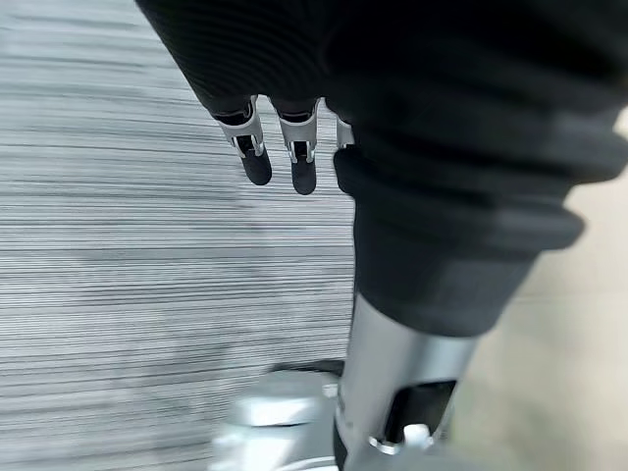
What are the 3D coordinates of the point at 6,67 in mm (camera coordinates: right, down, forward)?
(-576, -341, 549)

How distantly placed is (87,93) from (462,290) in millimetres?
750

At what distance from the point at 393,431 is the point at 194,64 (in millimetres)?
110

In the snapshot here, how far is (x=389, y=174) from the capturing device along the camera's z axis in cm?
6.6

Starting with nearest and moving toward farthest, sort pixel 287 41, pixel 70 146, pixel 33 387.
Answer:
1. pixel 287 41
2. pixel 33 387
3. pixel 70 146

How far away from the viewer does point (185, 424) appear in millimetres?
459

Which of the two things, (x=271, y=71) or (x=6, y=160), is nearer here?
(x=271, y=71)

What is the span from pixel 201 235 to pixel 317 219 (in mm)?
217

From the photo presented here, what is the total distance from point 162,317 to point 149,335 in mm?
31

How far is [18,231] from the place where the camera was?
484mm

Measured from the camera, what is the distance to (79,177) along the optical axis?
528 mm

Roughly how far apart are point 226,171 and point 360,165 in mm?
571

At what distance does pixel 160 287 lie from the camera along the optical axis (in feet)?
1.659

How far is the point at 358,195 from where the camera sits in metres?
0.074

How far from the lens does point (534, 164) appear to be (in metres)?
0.057

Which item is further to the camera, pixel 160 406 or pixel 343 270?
pixel 343 270

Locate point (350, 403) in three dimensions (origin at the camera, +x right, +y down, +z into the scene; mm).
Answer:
(9, 45, 91)

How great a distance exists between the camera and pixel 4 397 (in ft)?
1.380

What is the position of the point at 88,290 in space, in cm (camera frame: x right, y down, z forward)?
(-36.2, 5.9, 48.1)

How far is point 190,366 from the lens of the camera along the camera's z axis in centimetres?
48.2

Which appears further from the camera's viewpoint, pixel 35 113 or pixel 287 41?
pixel 35 113

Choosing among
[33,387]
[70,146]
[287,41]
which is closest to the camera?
[287,41]

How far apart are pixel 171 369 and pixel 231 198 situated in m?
0.306
